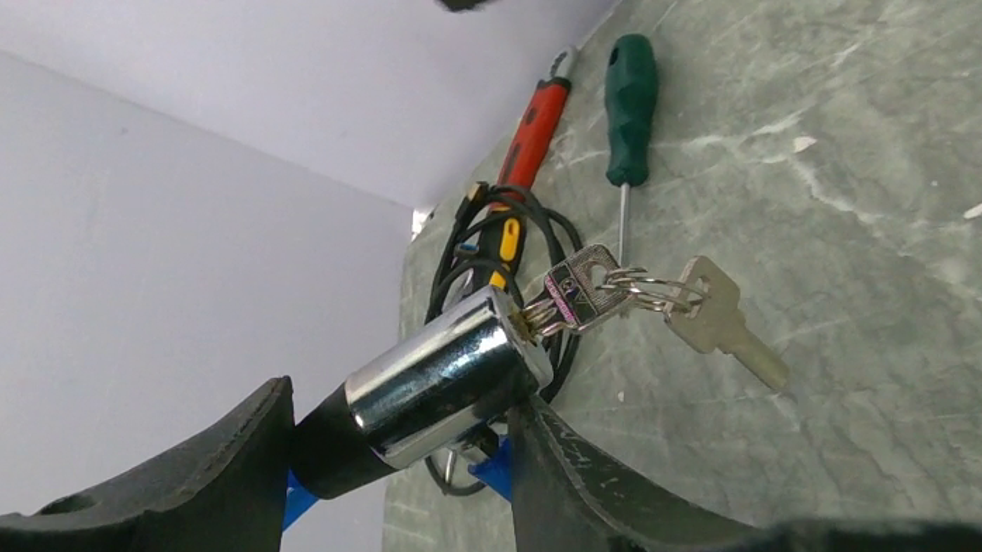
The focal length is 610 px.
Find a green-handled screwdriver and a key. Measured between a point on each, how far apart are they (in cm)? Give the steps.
Green-handled screwdriver: pixel (632, 84), depth ~ 32.6 cm
Key: pixel (575, 302), depth ~ 12.8 cm
Offset across the image ~ 14.7 cm
Depth offset = 32.6 - 12.8 = 19.8 cm
Straight-line distance = sqrt(offset across the image**2 + depth offset**2) = sqrt(14.7**2 + 19.8**2) = 24.7 cm
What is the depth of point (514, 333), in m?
0.12
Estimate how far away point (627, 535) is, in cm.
6.3
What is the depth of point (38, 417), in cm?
42.4
